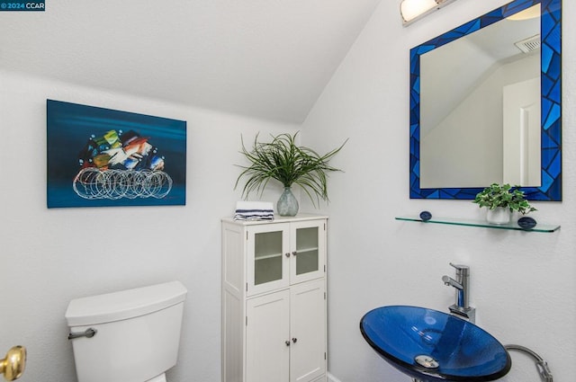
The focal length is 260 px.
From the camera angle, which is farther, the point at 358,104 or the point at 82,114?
the point at 358,104

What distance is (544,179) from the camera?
3.01 feet

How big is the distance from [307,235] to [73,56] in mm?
1532

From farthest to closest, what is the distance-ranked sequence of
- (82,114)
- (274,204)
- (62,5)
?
(274,204) > (82,114) > (62,5)

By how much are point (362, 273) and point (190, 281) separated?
1.05 meters

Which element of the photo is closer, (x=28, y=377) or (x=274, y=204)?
(x=28, y=377)

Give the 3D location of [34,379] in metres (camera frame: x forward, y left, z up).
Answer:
(1.18, 1.16, -0.86)

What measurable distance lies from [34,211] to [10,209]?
8 centimetres

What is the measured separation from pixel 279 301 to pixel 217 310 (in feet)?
1.42

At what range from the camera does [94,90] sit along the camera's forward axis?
51.5 inches

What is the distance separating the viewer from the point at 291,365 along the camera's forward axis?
1572 mm

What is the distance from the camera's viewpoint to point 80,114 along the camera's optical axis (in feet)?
4.11

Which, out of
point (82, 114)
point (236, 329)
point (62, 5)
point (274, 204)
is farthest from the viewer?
point (274, 204)

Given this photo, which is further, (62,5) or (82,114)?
(82,114)

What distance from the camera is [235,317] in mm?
1511

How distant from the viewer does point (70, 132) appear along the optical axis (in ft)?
4.05

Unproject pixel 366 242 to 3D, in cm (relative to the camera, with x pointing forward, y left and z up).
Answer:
(153, -47, -30)

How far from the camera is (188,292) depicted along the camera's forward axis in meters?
1.57

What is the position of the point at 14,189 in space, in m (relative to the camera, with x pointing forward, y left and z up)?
(1.14, 1.21, 0.01)

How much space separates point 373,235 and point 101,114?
5.21 ft

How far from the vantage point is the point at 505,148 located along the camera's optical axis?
3.31 ft

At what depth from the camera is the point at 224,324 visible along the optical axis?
164 centimetres

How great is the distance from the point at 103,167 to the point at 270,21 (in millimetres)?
1143
